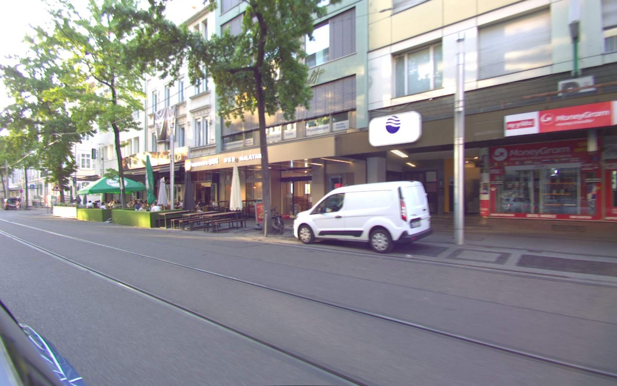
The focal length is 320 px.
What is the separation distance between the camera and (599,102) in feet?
25.2

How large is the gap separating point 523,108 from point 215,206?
17.6 meters

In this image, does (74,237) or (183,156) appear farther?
(183,156)

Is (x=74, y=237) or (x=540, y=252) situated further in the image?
(x=74, y=237)

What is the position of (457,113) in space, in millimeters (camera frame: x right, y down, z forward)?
(4420, -2206, 9230)

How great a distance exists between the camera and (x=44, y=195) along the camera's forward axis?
180 feet

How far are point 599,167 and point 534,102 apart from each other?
325 cm

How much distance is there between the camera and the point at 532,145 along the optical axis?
35.0 feet

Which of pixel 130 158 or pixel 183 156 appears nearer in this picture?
pixel 183 156

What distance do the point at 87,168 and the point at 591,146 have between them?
2225 inches

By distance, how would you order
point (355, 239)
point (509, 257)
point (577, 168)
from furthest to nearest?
1. point (577, 168)
2. point (355, 239)
3. point (509, 257)

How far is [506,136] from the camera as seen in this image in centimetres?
903

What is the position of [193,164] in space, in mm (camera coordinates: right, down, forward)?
(-6725, -1595, 19531)

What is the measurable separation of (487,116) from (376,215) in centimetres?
448

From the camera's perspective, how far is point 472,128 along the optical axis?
956 centimetres

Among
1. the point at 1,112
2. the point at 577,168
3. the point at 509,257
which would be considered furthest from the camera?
the point at 1,112

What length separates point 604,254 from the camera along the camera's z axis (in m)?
7.28

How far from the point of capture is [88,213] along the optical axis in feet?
76.6

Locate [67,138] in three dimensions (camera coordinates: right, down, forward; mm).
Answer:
(-22385, -4913, 30397)

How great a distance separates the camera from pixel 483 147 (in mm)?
11694

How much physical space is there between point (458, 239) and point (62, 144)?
36.3m

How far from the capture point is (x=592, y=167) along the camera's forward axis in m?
9.70

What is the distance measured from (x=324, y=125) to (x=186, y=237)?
8.44m
